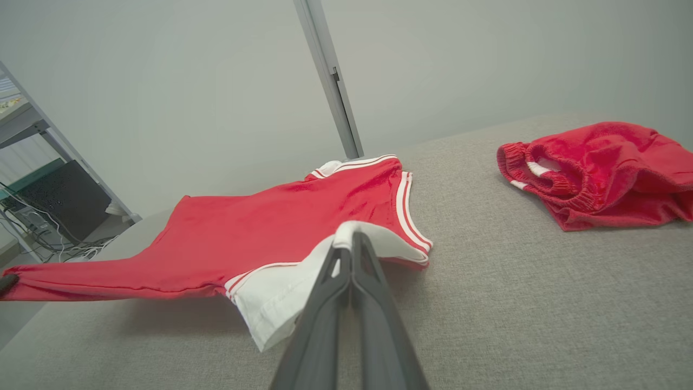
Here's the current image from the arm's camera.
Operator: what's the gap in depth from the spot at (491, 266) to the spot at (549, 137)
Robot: Something like 2.2 inches.
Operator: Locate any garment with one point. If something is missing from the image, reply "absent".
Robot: (281, 227)
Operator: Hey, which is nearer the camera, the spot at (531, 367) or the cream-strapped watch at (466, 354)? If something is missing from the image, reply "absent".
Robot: absent
